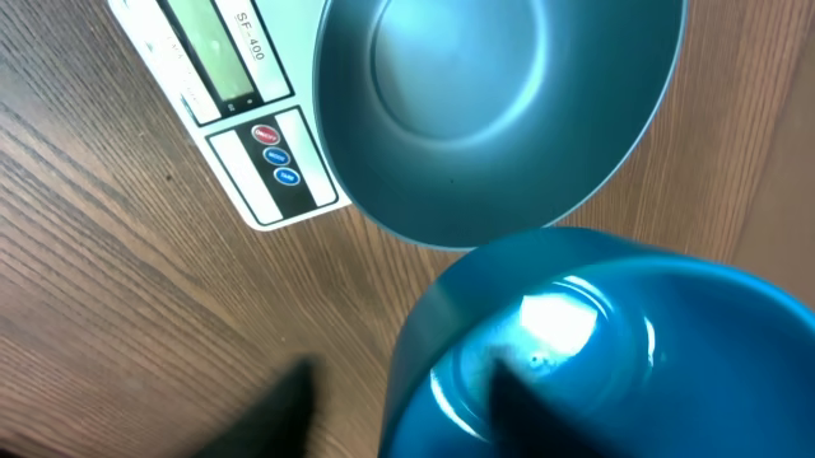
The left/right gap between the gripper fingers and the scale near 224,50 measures 9 centimetres left.
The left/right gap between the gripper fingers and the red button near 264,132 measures 8 centimetres left.
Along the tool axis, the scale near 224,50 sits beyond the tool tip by 15 centimetres.
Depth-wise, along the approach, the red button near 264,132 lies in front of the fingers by 16 centimetres.
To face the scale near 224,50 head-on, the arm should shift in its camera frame up.
